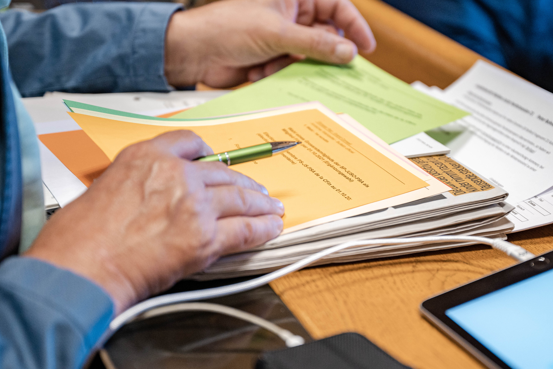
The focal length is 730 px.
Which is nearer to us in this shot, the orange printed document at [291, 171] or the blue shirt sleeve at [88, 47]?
orange printed document

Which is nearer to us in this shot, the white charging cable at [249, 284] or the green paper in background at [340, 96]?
white charging cable

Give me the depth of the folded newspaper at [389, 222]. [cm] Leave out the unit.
54.9

